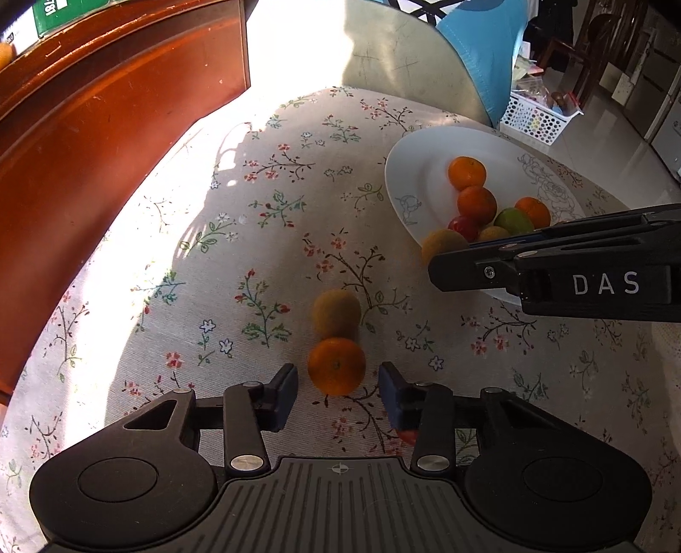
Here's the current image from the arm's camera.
**Is a small rightward camera yaw a good way to centre the white perforated basket at x=526, y=116?
[A] no
[B] yes**
B

**Which vertical edge of the picture, right or left, is nearest to the white perforated basket at x=526, y=116?
[A] left
[B] right**
B

